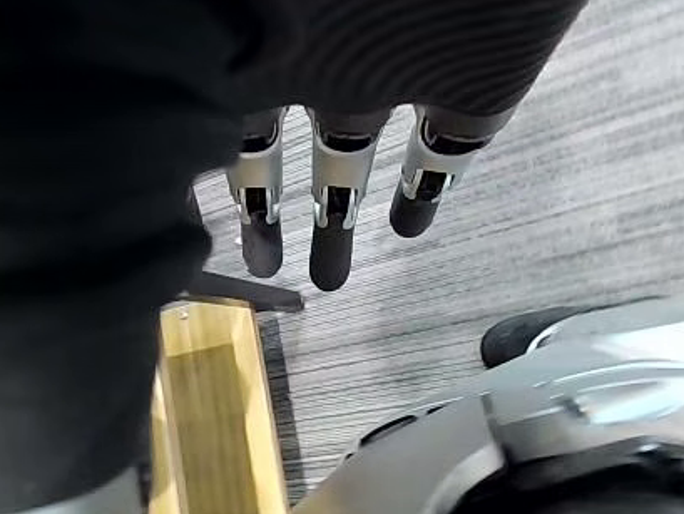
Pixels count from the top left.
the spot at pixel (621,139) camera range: 50.8cm
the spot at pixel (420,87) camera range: 8.4cm
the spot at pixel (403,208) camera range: 18.2cm
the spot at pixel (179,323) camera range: 51.0cm
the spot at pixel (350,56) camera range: 7.3cm
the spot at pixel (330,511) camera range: 9.2cm
